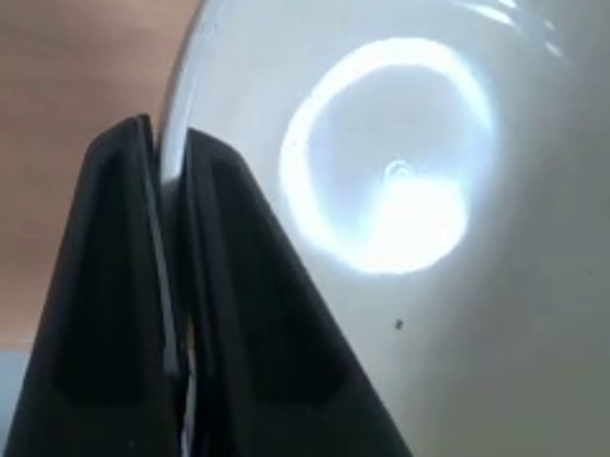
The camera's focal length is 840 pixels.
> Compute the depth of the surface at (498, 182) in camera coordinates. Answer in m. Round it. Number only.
0.18
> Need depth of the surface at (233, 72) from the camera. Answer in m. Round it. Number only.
0.14
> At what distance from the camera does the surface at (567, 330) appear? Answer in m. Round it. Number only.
0.18
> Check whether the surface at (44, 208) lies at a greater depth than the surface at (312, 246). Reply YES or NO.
YES.
